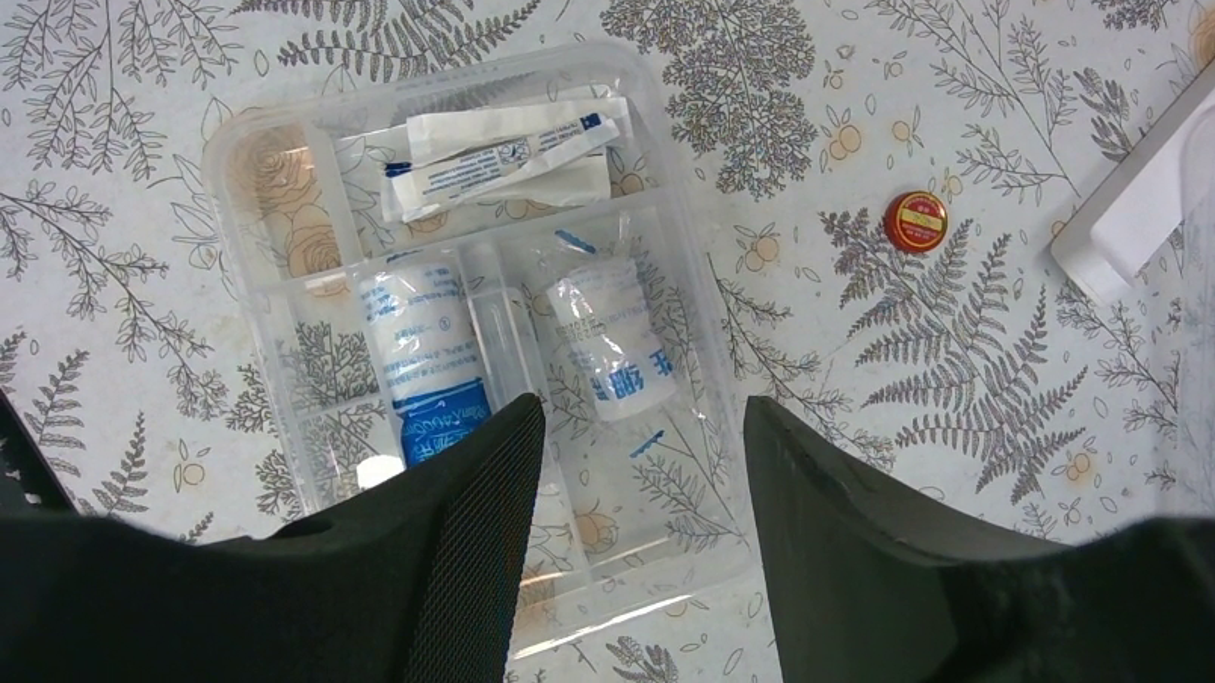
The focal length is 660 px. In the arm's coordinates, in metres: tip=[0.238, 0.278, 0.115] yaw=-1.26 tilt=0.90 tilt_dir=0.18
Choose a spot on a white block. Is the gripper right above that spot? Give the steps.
White block: pixel (1150, 203)
Spot straight below the gripper: (610, 387)
Gap right in the picture ≈ 0.235 m
Gap up in the picture ≈ 0.074 m
Picture right, in the arm's axes = (cos(yaw), sin(yaw)) = (cos(-1.26), sin(-1.26)) = (0.306, -0.952)
Picture up, in the arm's axes = (-sin(yaw), cos(yaw)) = (0.952, 0.306)
Move = gap right × picture right + gap up × picture up = 0.235 × (0.306, -0.952) + 0.074 × (0.952, 0.306) = (0.142, -0.201) m
Goal = tip + move = (0.238, 0.278) + (0.142, -0.201) = (0.380, 0.077) m
Length of the move = √(0.142² + (-0.201)²) = 0.246 m
Lined up (within 0.02 m)? 0.246 ≥ 0.02, so no
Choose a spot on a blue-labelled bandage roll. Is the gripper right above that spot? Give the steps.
Blue-labelled bandage roll: pixel (423, 358)
Spot straight below the gripper: (610, 387)
Gap right in the picture ≈ -0.061 m
Gap up in the picture ≈ 0.010 m
Picture right, in the arm's axes = (cos(yaw), sin(yaw)) = (cos(-1.26), sin(-1.26)) = (0.306, -0.952)
Picture up, in the arm's axes = (-sin(yaw), cos(yaw)) = (0.952, 0.306)
Move = gap right × picture right + gap up × picture up = -0.061 × (0.306, -0.952) + 0.010 × (0.952, 0.306) = (-0.009, 0.061) m
Goal = tip + move = (0.238, 0.278) + (-0.009, 0.061) = (0.229, 0.339) m
Length of the move = √((-0.009)² + 0.061²) = 0.062 m
Lined up (within 0.02 m)? 0.062 ≥ 0.02, so no
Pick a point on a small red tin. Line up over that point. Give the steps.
Small red tin: pixel (918, 221)
Spot straight below the gripper: (610, 387)
Gap right in the picture ≈ 0.132 m
Gap up in the picture ≈ 0.065 m
Picture right, in the arm's axes = (cos(yaw), sin(yaw)) = (cos(-1.26), sin(-1.26)) = (0.306, -0.952)
Picture up, in the arm's axes = (-sin(yaw), cos(yaw)) = (0.952, 0.306)
Move = gap right × picture right + gap up × picture up = 0.132 × (0.306, -0.952) + 0.065 × (0.952, 0.306) = (0.102, -0.106) m
Goal = tip + move = (0.238, 0.278) + (0.102, -0.106) = (0.340, 0.172) m
Length of the move = √(0.102² + (-0.106)²) = 0.147 m
Lined up before the move (within 0.02 m)? 0.147 ≥ 0.02, so no
